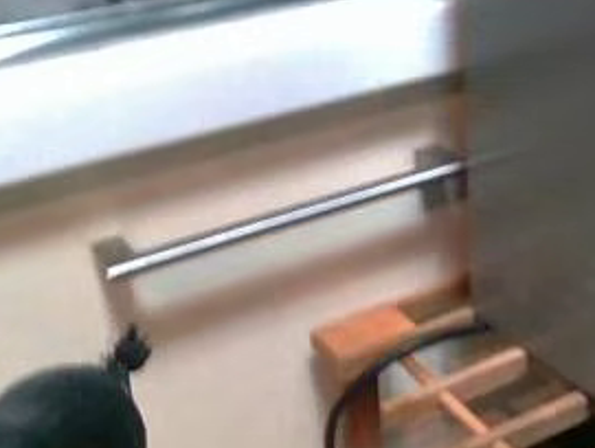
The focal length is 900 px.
Q1. Measure how far the spot at pixel (218, 97) and the spot at pixel (203, 332) are from each other.
[a] 0.127 metres
[b] 0.053 metres
[c] 0.034 metres
[d] 0.082 metres
A1. a

Q2. Say how far the spot at pixel (312, 73) is from the spot at pixel (435, 119).
[a] 0.415 metres
[b] 0.143 metres
[c] 0.084 metres
[d] 0.244 metres
A2. c

Q3. Please tell me the depth of the spot at pixel (545, 308) as seen from the camera.
[a] 0.430 metres
[b] 0.201 metres
A3. a

Q4. At what distance from the camera does the spot at pixel (264, 27) appear?
[a] 0.427 metres
[b] 0.257 metres
[c] 0.710 metres
[d] 0.155 metres
A4. a

Q5. Camera-wise, the spot at pixel (218, 97) or the spot at pixel (435, 119), which is closer?
[a] the spot at pixel (218, 97)
[b] the spot at pixel (435, 119)
A5. a

